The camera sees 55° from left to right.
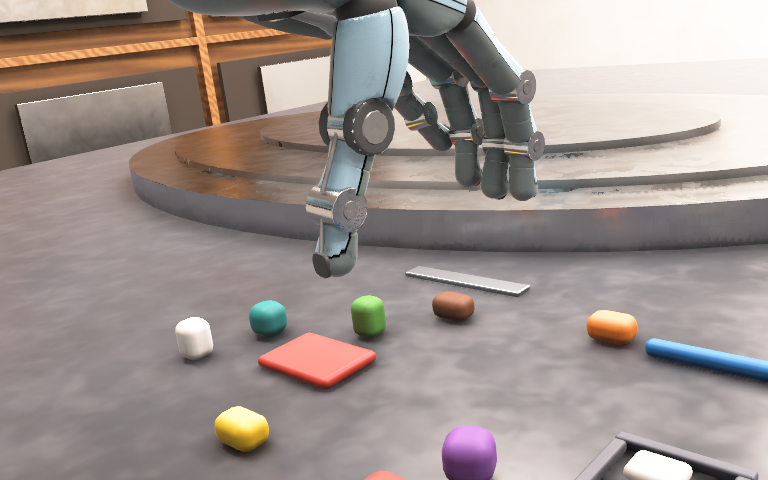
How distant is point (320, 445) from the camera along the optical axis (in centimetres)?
44.6

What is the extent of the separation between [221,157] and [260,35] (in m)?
2.094

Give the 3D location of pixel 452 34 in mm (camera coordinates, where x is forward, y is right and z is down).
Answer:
(331, 31, -93)

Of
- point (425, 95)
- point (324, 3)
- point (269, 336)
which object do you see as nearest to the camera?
point (324, 3)

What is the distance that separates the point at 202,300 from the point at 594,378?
398 millimetres

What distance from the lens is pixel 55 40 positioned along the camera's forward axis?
2564 millimetres

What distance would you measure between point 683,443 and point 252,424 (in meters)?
0.249

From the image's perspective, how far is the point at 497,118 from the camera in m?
0.392

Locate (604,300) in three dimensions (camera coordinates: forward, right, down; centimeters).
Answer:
(60.8, 18.4, 5.0)

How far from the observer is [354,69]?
284mm

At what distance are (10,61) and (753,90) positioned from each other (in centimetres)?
223.8

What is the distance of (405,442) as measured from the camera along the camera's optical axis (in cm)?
43.8

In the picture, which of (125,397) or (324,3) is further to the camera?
(125,397)

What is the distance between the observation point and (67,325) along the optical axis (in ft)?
2.287

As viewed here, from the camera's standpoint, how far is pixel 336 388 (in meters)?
0.514

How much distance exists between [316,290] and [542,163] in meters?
0.348

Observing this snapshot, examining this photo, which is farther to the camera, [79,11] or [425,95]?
[79,11]

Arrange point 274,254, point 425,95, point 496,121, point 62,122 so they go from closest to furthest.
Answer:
point 496,121
point 274,254
point 425,95
point 62,122

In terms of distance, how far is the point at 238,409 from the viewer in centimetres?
45.9

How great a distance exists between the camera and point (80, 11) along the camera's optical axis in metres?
2.538

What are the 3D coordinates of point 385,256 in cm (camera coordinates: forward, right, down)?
(79.0, 0.2, 1.8)

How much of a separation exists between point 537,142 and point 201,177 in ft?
2.730

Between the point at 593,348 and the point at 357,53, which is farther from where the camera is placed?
the point at 593,348
